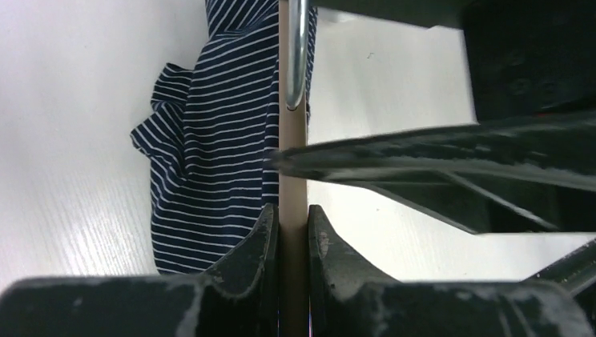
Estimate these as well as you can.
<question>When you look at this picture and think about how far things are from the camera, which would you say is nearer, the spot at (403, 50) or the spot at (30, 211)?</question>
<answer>The closer one is the spot at (30, 211).</answer>
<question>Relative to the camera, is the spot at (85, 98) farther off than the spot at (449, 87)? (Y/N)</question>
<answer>N</answer>
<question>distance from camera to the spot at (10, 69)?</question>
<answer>The camera is 24.5 cm from the spot at (10, 69).</answer>
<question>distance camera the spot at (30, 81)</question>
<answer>24.9 cm.</answer>
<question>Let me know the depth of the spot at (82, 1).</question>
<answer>Looks like 26.3 cm.</answer>
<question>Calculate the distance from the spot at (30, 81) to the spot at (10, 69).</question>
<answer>Straight line: 1.4 cm.</answer>
